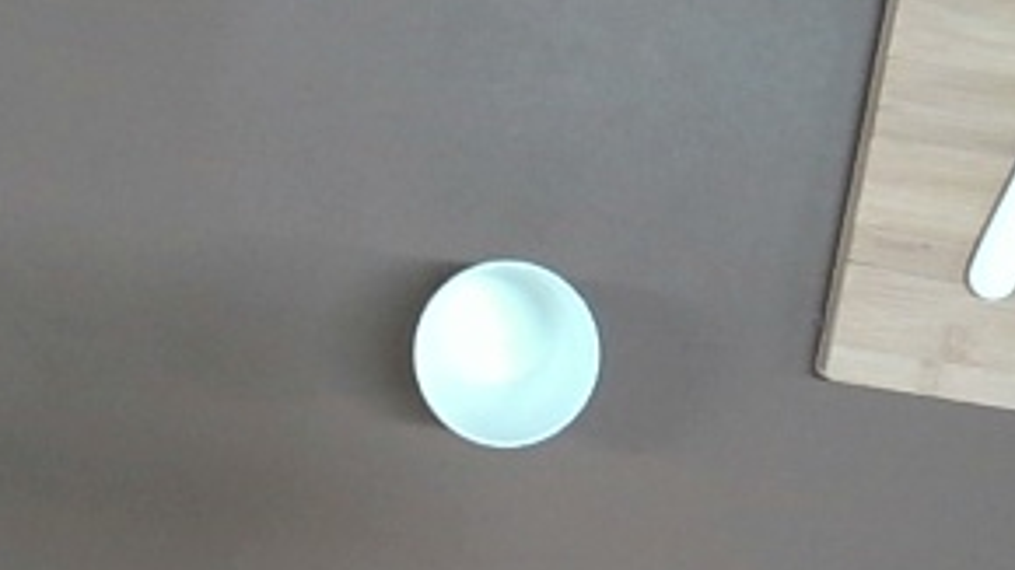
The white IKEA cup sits 62.2 cm from the camera.
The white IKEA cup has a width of 8.2 cm.
